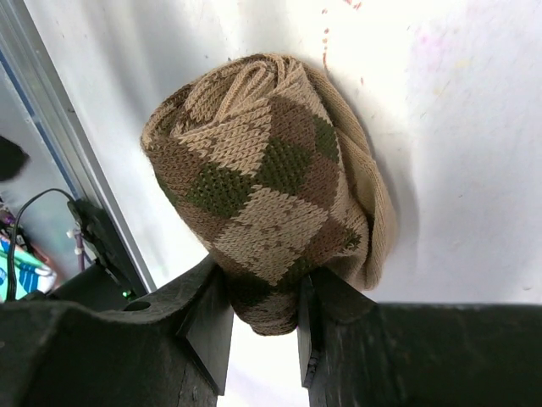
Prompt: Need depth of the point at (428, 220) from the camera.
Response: It's about 11.6 cm away.

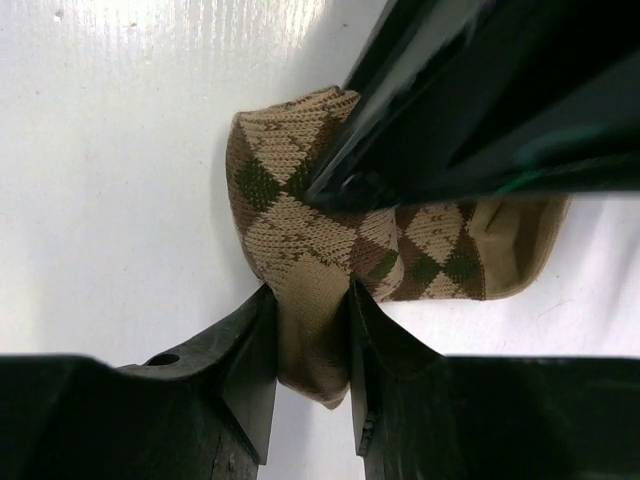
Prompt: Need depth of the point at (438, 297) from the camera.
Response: It's about 17.0 cm away.

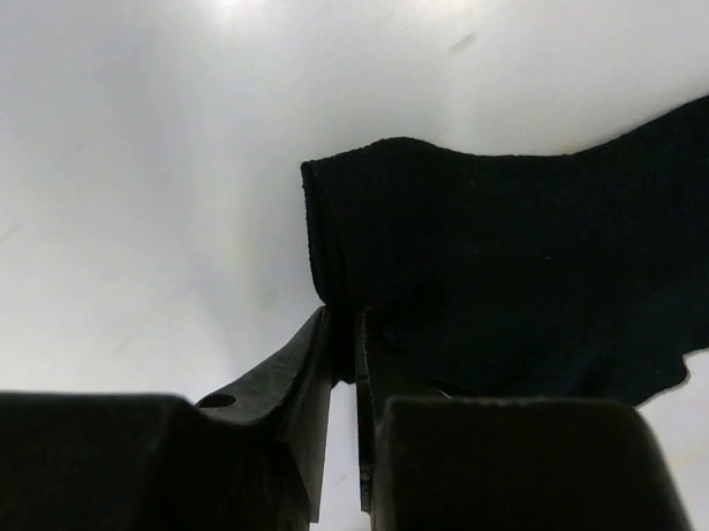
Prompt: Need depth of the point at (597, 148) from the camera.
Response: It's about 13.1 cm away.

